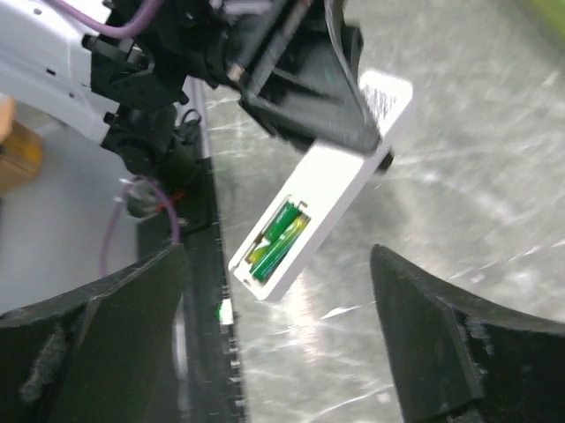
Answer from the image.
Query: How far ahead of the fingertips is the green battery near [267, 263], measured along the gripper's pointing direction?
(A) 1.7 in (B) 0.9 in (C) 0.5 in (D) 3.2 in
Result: (B)
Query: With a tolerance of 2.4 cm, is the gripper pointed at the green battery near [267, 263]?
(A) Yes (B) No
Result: (B)
